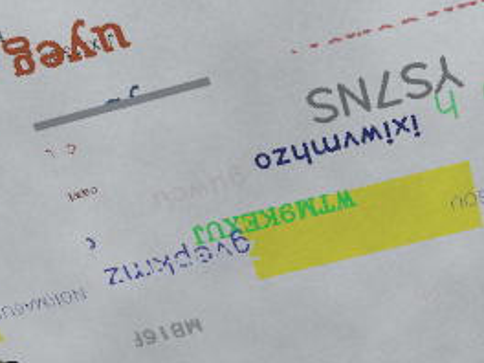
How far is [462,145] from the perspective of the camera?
165 millimetres

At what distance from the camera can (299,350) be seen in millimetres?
192

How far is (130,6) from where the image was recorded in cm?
15.8

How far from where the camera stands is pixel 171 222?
0.179 meters

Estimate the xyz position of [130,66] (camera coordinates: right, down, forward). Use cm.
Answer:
(-2.1, -2.2, 16.4)

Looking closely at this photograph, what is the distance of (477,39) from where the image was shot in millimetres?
155

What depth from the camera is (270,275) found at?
18.3cm

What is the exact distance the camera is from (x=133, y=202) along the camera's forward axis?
177 mm

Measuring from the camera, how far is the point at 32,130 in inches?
6.76

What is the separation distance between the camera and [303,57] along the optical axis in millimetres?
160
